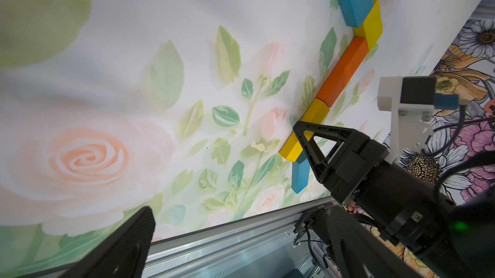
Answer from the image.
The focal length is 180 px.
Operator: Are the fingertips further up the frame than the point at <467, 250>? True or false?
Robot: True
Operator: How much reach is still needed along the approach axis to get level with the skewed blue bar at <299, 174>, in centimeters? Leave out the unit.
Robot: 16.2
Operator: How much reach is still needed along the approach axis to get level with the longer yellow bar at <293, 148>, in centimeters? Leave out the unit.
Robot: 13.7
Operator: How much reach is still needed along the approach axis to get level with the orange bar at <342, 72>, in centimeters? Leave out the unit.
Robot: 16.6
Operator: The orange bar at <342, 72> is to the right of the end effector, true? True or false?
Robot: True
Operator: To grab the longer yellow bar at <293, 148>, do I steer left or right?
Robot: right
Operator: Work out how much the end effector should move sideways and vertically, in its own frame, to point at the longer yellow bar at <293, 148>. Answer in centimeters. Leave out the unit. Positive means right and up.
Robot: (6.7, -6.1)
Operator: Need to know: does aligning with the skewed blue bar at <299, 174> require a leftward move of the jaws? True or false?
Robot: False
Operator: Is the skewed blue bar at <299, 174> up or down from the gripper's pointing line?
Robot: down
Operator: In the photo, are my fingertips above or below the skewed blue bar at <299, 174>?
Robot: Below
